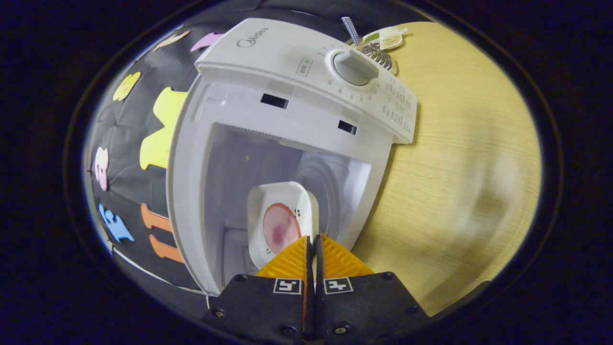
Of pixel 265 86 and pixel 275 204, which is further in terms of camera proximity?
pixel 275 204

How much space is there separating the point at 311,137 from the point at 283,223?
116mm

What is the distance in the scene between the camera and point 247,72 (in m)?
0.08

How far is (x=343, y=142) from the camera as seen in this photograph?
6.03 inches

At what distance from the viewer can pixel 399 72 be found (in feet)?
0.60

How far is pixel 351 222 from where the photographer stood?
7.53 inches

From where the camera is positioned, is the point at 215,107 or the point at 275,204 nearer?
the point at 215,107

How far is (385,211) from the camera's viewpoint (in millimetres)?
193

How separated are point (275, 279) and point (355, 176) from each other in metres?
0.17

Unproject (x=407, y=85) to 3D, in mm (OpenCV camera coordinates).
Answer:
(165, -171, 172)

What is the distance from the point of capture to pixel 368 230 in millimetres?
211

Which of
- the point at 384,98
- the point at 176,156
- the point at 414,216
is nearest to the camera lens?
the point at 176,156

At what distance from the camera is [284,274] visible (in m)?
0.08

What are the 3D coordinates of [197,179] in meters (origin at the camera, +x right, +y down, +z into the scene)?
(-0.093, 0.003, 0.106)

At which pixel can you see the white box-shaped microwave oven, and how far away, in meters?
(287, 86), 0.096 meters

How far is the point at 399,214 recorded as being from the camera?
6.75 inches

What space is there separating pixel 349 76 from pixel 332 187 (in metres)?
0.18

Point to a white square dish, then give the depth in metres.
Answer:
(282, 201), 0.183 metres

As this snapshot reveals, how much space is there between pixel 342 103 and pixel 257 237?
0.735ft
